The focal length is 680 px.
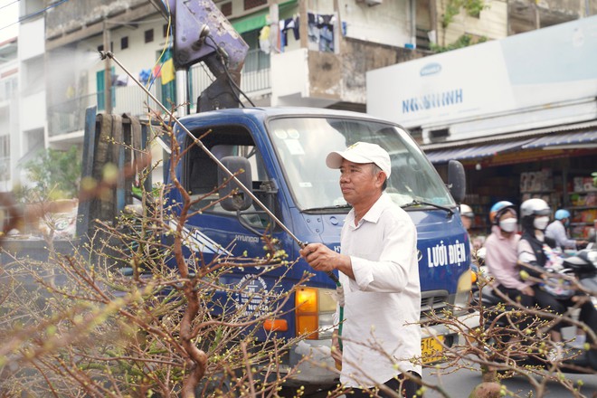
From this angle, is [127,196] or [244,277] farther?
[127,196]

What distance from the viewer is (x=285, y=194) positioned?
4547 millimetres

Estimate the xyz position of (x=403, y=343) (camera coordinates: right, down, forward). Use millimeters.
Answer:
(446, 610, 2887)

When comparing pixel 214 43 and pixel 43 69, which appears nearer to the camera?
pixel 214 43

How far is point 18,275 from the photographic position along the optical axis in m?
4.65

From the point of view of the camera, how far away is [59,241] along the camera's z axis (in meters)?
5.89

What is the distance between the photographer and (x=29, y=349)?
2238mm

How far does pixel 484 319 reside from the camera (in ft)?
11.0

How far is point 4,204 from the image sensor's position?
2320 mm

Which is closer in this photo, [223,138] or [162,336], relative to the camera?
[162,336]

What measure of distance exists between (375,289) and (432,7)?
17521 millimetres

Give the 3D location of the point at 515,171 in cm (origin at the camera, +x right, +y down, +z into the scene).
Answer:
(489, -62, 1539)

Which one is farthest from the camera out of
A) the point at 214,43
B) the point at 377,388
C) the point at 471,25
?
the point at 471,25

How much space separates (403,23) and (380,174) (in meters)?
16.7

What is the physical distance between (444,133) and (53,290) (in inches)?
525

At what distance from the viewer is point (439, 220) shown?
4984mm

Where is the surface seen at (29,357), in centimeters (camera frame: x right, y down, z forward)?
(-68, 40, 173)

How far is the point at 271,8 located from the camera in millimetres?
16984

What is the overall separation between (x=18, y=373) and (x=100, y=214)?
2.29 m

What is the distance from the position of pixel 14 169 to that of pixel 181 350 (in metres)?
21.2

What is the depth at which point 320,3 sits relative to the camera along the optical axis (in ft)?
56.1

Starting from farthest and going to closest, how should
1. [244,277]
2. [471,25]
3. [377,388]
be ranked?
[471,25] > [244,277] > [377,388]

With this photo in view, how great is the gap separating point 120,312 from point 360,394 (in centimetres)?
131
